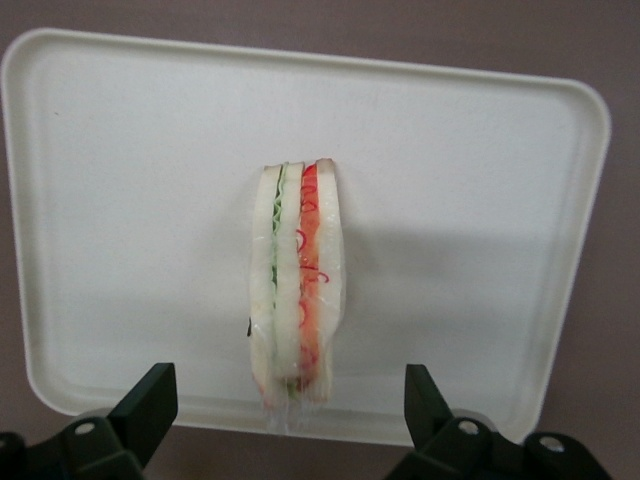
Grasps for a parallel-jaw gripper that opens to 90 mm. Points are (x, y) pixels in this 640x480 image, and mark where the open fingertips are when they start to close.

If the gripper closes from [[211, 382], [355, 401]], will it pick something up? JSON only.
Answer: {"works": false, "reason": "slips"}

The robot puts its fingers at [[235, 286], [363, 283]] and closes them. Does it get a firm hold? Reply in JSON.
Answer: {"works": true}

